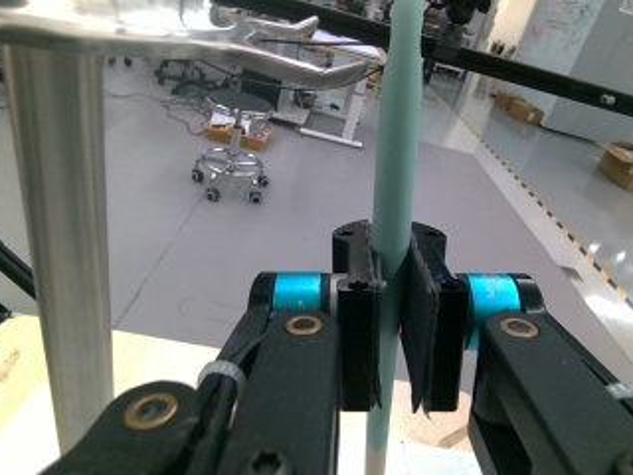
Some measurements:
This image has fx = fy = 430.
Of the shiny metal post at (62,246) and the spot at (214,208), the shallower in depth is the shiny metal post at (62,246).
